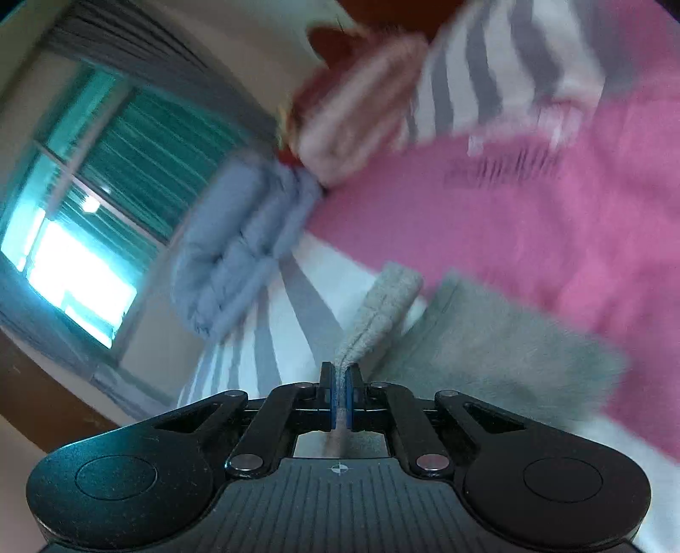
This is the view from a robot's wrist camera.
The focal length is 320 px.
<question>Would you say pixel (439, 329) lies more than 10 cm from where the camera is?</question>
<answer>Yes</answer>
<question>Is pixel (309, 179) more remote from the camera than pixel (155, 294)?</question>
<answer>No</answer>
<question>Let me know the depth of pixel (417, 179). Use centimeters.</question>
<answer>38.5</answer>
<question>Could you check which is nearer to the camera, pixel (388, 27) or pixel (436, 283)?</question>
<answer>pixel (436, 283)</answer>
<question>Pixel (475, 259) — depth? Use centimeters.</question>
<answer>21.3</answer>
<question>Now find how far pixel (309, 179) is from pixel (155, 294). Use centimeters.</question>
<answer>126.6</answer>
